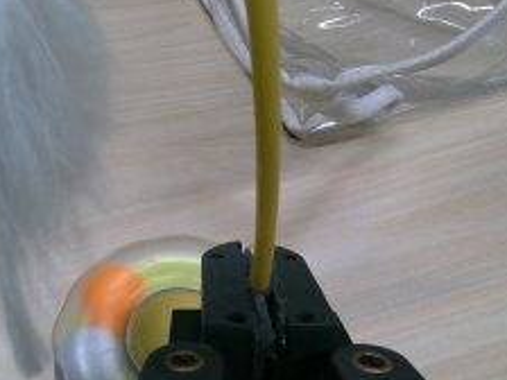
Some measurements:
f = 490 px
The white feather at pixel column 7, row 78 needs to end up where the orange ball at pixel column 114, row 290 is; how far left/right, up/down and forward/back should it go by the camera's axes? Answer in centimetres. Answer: right: 8.8, down: 12.1 and back: 12.6
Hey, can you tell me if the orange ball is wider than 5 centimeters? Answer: no
